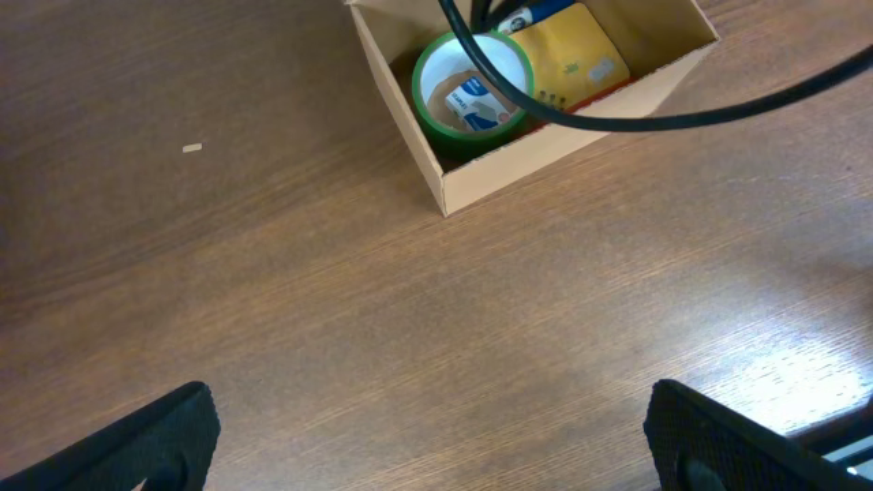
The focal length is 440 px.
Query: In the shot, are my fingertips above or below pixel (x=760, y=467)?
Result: The fingertips appear above pixel (x=760, y=467) in the shot.
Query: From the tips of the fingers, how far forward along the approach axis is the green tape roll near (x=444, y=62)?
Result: I'd say 31.2 cm.
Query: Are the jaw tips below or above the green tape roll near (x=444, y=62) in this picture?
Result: In the picture, the jaw tips are below the green tape roll near (x=444, y=62).
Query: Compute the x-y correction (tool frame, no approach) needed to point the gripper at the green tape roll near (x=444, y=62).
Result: It needs 0.5 cm to the right and 4.9 cm up.
